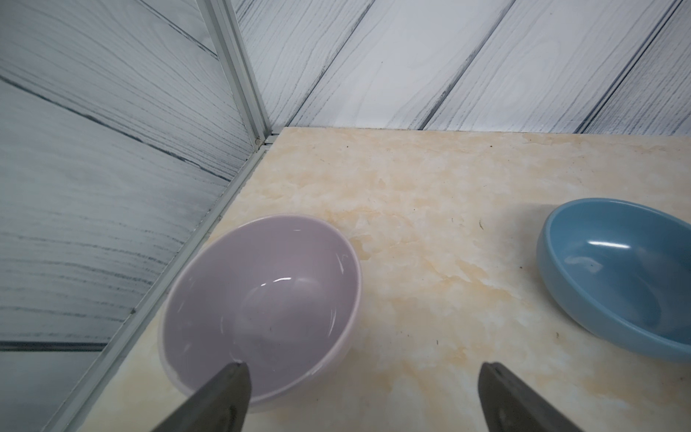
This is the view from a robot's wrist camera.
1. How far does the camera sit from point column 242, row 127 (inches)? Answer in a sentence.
The camera is separated from point column 242, row 127 by 17 in.
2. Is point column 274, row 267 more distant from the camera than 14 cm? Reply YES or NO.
YES.
